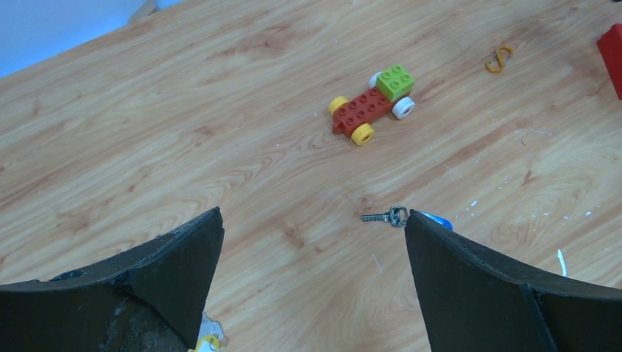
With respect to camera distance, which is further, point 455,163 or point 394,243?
point 455,163

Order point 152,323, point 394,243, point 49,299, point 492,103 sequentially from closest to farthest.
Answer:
point 49,299 → point 152,323 → point 394,243 → point 492,103

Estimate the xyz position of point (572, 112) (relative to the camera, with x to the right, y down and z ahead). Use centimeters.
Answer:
(32.6, -8.5, 39.9)

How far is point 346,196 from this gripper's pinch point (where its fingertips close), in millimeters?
227

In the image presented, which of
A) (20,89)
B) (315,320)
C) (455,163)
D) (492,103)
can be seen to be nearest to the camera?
(315,320)

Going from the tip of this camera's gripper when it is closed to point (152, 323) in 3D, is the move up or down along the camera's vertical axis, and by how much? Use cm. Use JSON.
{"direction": "down", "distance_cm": 2.1}

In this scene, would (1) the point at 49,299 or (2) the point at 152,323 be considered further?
(2) the point at 152,323

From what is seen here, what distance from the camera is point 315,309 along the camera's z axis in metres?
0.330

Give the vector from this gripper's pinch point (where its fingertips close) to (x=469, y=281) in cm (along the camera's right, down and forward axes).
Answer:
(4.4, 1.1, -6.1)

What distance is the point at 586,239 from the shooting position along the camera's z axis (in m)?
0.343

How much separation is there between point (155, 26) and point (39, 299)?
0.545 meters

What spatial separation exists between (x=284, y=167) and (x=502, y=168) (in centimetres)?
26.2

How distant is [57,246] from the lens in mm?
367

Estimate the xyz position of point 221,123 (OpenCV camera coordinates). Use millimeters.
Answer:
(-126, -73, 417)

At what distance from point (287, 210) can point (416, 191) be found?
153 millimetres

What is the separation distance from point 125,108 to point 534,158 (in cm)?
53.3

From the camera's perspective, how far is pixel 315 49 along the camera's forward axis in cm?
45.4

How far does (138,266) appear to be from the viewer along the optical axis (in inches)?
3.13

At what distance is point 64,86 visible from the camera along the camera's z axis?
1.477 ft

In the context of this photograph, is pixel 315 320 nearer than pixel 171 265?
No

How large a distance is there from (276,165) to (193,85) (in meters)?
0.175

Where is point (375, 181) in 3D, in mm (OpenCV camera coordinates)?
(70, 3, 378)

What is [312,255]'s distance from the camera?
0.351 m

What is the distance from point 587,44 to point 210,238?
563 mm

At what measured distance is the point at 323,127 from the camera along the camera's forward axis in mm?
407

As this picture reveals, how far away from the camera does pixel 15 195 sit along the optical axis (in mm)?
393

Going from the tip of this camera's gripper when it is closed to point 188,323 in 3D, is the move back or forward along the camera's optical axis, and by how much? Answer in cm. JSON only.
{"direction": "back", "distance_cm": 4.2}
